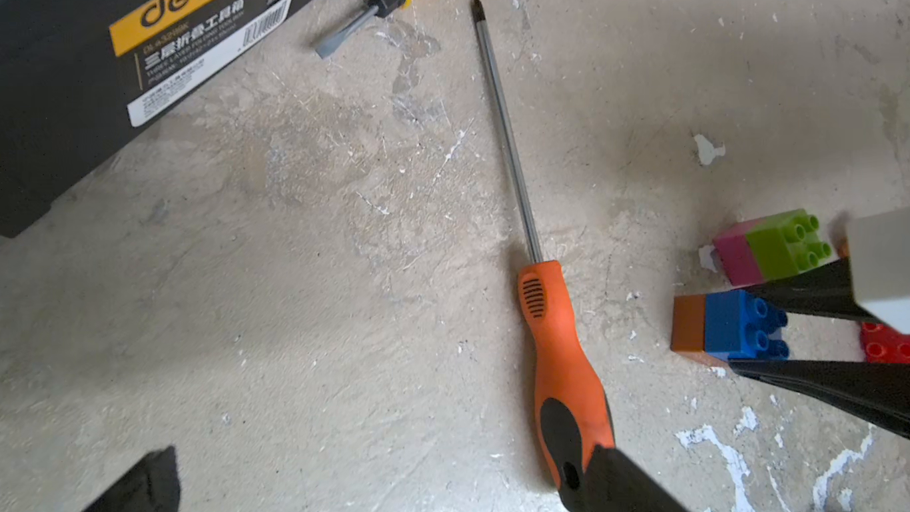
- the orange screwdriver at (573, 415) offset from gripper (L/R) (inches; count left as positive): -3
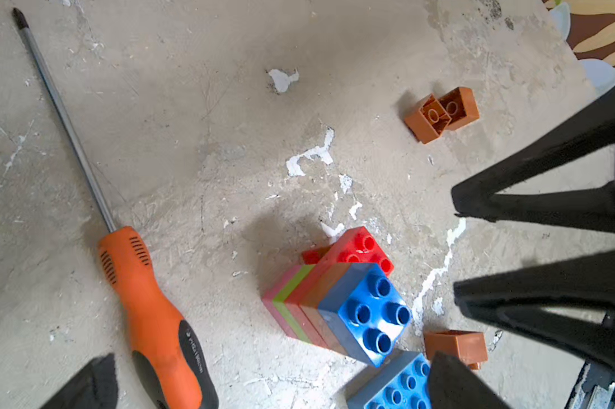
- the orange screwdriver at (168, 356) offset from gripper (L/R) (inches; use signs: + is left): +2
